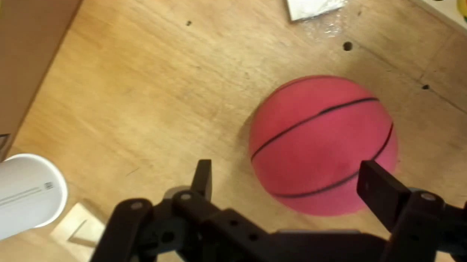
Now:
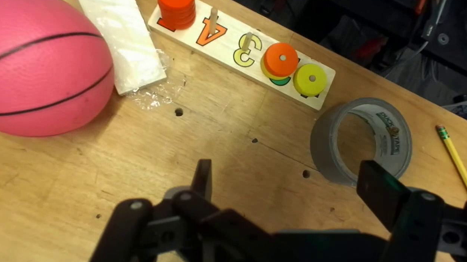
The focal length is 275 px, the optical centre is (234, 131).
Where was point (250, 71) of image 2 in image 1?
[441, 6]
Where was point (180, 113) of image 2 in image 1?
[349, 48]
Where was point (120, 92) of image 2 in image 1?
[293, 18]
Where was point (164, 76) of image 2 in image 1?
[341, 4]
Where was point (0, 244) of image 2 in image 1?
[178, 148]
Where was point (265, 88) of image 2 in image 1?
[452, 28]
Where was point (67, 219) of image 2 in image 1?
[231, 136]
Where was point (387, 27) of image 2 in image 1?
out of view
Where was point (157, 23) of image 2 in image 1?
out of view
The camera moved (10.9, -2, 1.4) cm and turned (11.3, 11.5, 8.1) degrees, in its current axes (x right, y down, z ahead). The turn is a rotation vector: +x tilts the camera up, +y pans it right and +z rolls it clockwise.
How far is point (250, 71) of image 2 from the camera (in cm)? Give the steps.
In image 1: (441, 6)
Lens distortion: small
Corrected for the turn = (441, 6) rotated by (-11.3, -11.5, -8.1) degrees = (343, 57)
Shift in x = 343 - 250 = 93 px
Pixels from centre = 343 - 234 = 109 px
Depth = (focal length * move right - pixels from centre * move ahead) / shift = (275 * 10.9 - 109 * 1.4) / 93 = (2997.5 - 152.6) / 93 = 2844.9 / 93 = 30.6 cm
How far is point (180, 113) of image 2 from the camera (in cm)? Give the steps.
In image 1: (349, 48)
Lens distortion: small
Corrected for the turn = (349, 48) rotated by (-11.3, -11.5, -8.1) degrees = (277, 97)
Shift in x = 277 - 180 = 97 px
Pixels from centre = 277 - 234 = 43 px
Depth = (focal length * move right - pixels from centre * move ahead) / shift = (275 * 10.9 - 43 * 1.4) / 97 = (2997.5 - 60.2) / 97 = 2937.3 / 97 = 30.3 cm
